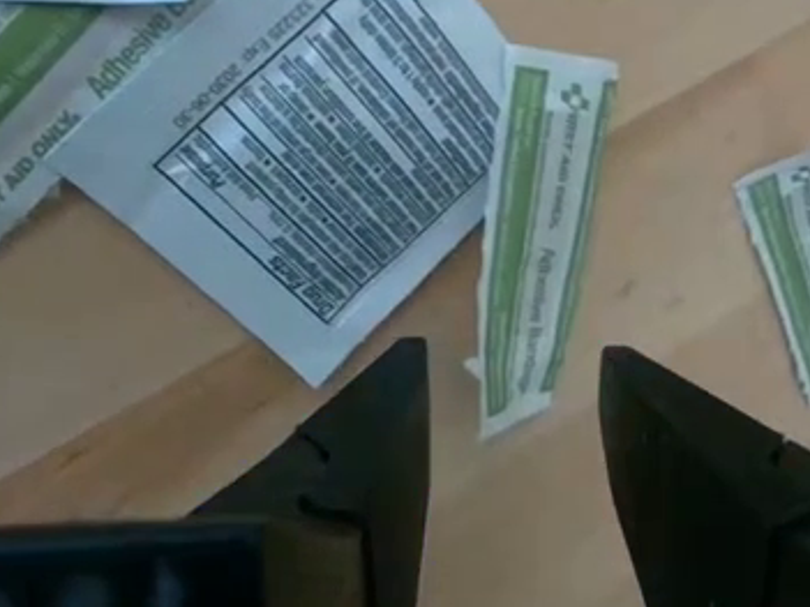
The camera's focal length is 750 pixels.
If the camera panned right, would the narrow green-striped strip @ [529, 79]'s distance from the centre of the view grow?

no

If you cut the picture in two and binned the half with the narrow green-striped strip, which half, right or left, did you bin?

right

